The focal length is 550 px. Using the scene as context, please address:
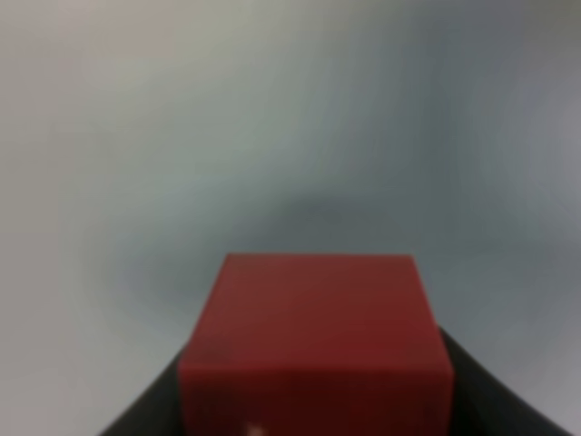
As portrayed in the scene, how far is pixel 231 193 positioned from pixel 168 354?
0.202ft

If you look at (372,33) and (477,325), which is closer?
(372,33)

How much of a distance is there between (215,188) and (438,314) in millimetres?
86

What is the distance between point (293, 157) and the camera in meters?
0.158

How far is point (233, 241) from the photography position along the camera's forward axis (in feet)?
0.550

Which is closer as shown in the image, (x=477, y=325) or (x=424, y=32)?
(x=424, y=32)

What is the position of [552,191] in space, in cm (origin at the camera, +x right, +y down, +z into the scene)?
(7.9, -0.8, 16.9)

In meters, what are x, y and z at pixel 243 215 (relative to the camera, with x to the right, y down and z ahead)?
(-0.015, -0.001, 0.165)

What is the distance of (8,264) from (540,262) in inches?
6.48

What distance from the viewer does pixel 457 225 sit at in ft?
0.563

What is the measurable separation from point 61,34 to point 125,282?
0.073 metres

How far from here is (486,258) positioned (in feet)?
0.583

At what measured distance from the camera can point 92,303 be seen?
17.3cm

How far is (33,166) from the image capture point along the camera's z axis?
0.502ft

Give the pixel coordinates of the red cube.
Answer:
(313,337)

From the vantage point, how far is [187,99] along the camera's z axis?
5.87 inches

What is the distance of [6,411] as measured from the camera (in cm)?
18.9
